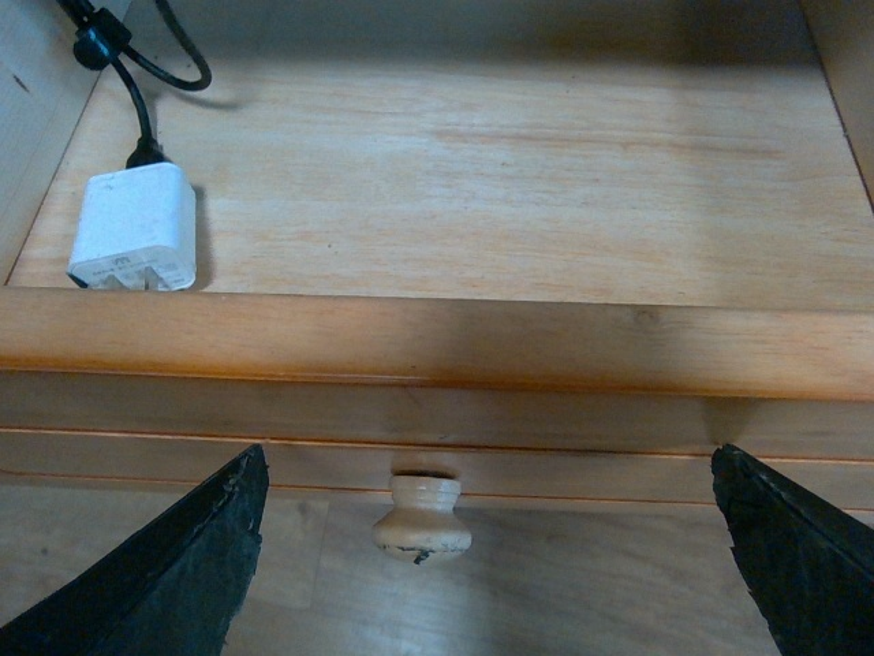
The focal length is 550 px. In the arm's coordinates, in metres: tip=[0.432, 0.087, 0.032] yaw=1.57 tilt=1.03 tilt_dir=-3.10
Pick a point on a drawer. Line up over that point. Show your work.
Drawer: pixel (437, 343)
Going straight down, the gripper lands at: (480, 456)
Gap right in the picture ≈ -0.006 m
Gap up in the picture ≈ 0.009 m
Picture right, in the arm's axes = (cos(yaw), sin(yaw)) = (cos(1.57), sin(1.57)) = (0.001, 1.000)
Picture up, in the arm's axes = (-sin(yaw), cos(yaw)) = (-1.000, 0.001)
Move = gap right × picture right + gap up × picture up = -0.006 × (0.001, 1.000) + 0.009 × (-1.000, 0.001) = (-0.009, -0.006) m
Goal = tip + move = (0.432, 0.087) + (-0.009, -0.006) = (0.423, 0.081) m
Distance to move = √((-0.009)² + (-0.006)²) = 0.011 m
Lined up to begin with (within 0.02 m)? 0.011 < 0.02, so yes
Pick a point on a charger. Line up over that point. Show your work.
Charger: pixel (134, 227)
Going straight down, the gripper lands at: (480, 456)
Gap right in the picture ≈ -0.114 m
Gap up in the picture ≈ 0.089 m
Picture right, in the arm's axes = (cos(yaw), sin(yaw)) = (cos(1.57), sin(1.57)) = (0.001, 1.000)
Picture up, in the arm's axes = (-sin(yaw), cos(yaw)) = (-1.000, 0.001)
Move = gap right × picture right + gap up × picture up = -0.114 × (0.001, 1.000) + 0.089 × (-1.000, 0.001) = (-0.089, -0.114) m
Goal = tip + move = (0.432, 0.087) + (-0.089, -0.114) = (0.343, -0.027) m
Distance to move = √((-0.089)² + (-0.114)²) = 0.145 m
Lined up to begin with (within 0.02 m)? 0.145 ≥ 0.02, so no
